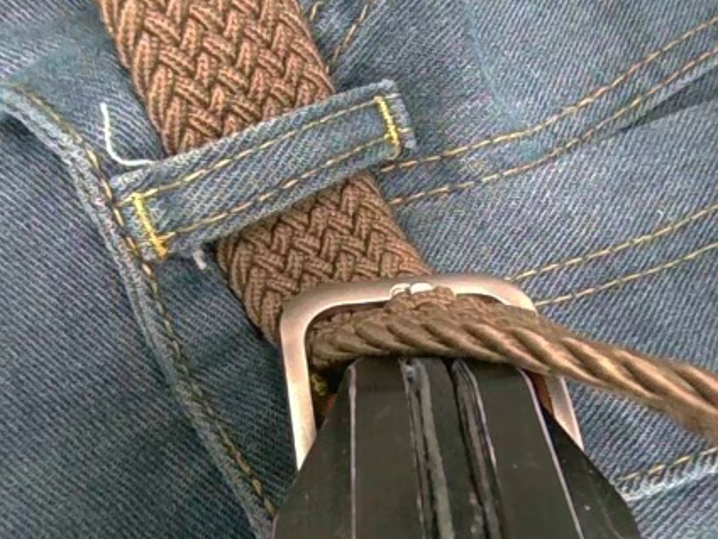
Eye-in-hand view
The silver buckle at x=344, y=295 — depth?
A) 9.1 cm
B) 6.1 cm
A)
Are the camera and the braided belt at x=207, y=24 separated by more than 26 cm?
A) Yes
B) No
B)
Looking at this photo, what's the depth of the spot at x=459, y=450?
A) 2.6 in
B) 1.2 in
A)
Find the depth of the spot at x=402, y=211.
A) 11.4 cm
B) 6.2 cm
A)
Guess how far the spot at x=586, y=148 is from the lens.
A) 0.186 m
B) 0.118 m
B)
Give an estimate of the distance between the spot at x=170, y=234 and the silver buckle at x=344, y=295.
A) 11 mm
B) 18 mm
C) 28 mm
C)
